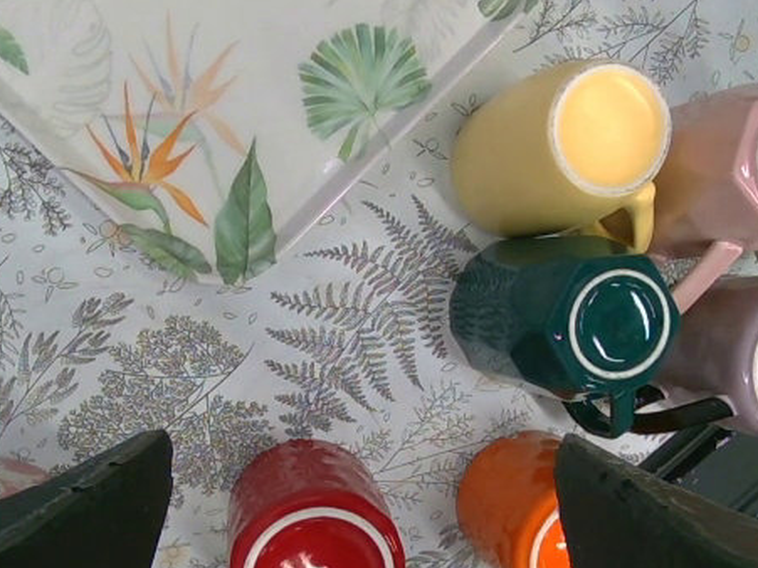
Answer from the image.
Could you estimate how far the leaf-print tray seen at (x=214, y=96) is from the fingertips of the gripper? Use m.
The fingertips are 0.259 m from the leaf-print tray seen at (x=214, y=96).
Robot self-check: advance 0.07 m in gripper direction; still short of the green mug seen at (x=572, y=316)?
Yes.
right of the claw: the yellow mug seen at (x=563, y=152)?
Yes.
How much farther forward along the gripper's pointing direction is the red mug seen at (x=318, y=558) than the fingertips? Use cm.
Still 4.2 cm.
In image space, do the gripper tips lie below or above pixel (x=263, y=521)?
The gripper tips appear above pixel (x=263, y=521) in the shot.
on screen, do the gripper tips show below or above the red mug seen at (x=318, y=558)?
The gripper tips appear above the red mug seen at (x=318, y=558) in the 2D image.
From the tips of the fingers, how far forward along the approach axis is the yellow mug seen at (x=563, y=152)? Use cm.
Approximately 16.3 cm.
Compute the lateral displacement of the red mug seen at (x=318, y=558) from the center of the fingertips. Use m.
Approximately 0.020 m to the left.
